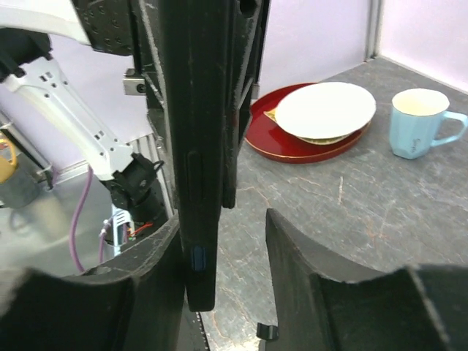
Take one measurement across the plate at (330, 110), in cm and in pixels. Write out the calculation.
Physical size ≈ 20.6 cm
Opposite edges: (276, 110), (375, 110)
Size in pixels = 375 − 276 = 99 px
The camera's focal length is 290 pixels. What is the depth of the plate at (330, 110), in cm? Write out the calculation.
Depth = focal length × physical size ÷ size in pixels = 290 × 20.6 ÷ 99 = 60.3 cm
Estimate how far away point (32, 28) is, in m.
0.306
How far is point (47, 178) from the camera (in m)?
0.756
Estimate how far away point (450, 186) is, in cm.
48.4
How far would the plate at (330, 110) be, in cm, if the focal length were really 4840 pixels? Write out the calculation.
Depth = focal length × physical size ÷ size in pixels = 4840 × 20.6 ÷ 99 = 1007.1 cm
